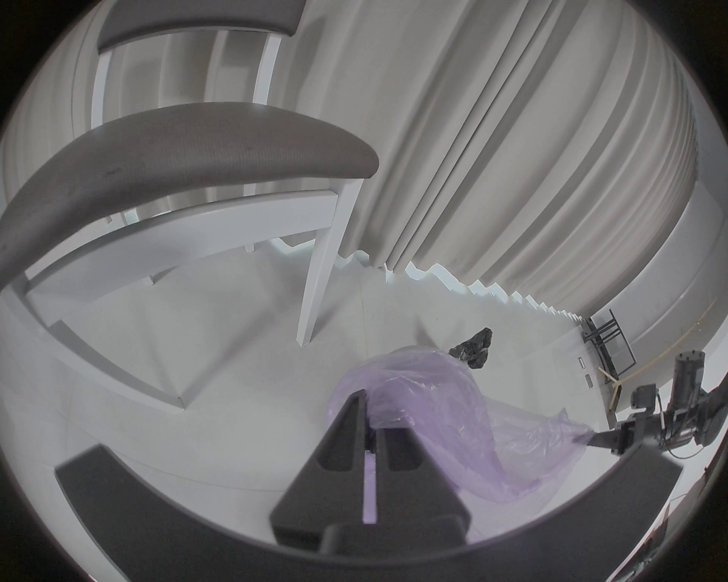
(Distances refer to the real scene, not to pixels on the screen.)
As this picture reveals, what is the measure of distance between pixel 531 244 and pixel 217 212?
1062mm

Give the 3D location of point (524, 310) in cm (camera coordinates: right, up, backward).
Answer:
(105.6, -12.1, -107.2)

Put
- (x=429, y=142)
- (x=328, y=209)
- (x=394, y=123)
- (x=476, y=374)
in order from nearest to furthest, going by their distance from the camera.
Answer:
1. (x=328, y=209)
2. (x=394, y=123)
3. (x=429, y=142)
4. (x=476, y=374)

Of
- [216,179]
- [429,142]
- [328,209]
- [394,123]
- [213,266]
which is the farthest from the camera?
[213,266]

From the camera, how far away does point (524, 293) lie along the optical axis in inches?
42.48

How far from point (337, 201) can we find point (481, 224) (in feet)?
2.408

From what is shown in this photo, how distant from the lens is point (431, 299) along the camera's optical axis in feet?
2.558

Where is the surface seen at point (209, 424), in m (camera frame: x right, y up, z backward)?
(-0.319, -0.271, -0.286)

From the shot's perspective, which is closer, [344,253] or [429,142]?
[429,142]

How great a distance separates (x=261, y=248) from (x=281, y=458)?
0.615 metres

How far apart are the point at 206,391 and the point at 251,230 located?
15.76 inches

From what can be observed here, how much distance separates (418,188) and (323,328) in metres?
0.482

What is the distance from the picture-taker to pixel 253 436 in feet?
1.019

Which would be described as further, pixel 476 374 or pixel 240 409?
pixel 476 374

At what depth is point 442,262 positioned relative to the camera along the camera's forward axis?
35.30 inches

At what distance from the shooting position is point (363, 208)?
1.849ft

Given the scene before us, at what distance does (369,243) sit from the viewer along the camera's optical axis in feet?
2.354

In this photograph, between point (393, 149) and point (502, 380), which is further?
point (502, 380)

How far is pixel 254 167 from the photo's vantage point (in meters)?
0.099

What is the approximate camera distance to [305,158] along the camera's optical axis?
119 millimetres

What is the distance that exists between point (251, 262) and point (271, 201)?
515 mm

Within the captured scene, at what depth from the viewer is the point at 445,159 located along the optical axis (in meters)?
0.448

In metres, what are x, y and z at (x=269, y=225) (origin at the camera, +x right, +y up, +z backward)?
(-0.087, 0.061, -0.163)
